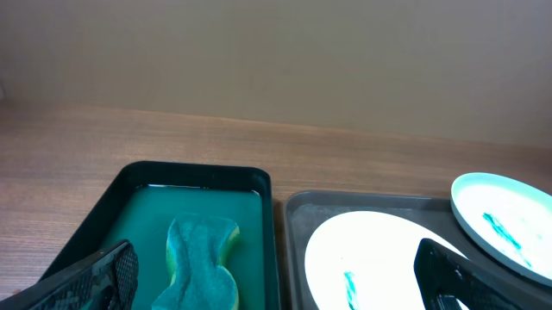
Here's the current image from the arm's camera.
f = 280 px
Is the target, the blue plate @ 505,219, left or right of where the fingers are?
right
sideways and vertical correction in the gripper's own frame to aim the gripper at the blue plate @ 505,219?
right: 12.4 in; down: 6.9 in
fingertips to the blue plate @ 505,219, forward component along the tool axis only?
9.3 in
